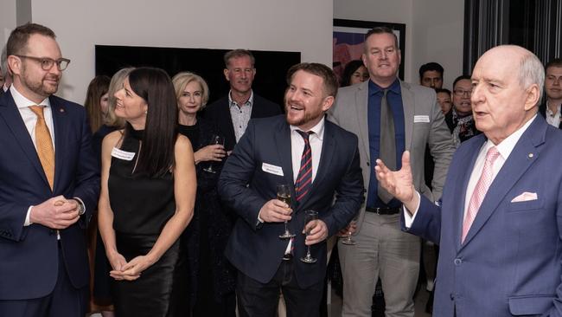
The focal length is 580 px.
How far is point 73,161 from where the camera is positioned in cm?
283

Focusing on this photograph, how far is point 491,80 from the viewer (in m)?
2.05

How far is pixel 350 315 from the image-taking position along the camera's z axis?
3539 millimetres

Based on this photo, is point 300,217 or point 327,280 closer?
point 300,217

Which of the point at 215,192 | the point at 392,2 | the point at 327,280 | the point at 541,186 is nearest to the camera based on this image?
the point at 541,186

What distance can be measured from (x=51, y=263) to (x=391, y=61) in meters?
2.18

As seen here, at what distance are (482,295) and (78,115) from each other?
2.05 m

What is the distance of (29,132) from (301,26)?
373 cm

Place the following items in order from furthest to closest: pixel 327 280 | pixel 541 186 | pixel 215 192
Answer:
pixel 327 280
pixel 215 192
pixel 541 186

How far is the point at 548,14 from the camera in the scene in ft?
20.7

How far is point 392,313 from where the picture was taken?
11.4ft

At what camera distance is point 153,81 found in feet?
9.47

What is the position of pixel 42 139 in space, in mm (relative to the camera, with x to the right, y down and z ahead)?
(-1119, -91, 2717)

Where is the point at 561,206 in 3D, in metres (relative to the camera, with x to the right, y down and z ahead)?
(0.93, 0.16, 1.92)

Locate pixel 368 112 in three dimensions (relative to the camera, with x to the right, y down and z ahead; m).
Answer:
(0.53, -0.28, 3.52)

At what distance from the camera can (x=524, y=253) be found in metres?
1.97

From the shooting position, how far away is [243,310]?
10.1ft

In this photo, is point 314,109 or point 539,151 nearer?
point 539,151

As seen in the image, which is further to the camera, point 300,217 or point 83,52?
point 83,52

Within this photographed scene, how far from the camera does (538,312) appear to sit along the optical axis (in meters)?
1.95

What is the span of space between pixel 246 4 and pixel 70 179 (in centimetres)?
338

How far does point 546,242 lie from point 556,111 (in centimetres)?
346

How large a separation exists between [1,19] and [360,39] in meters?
4.29
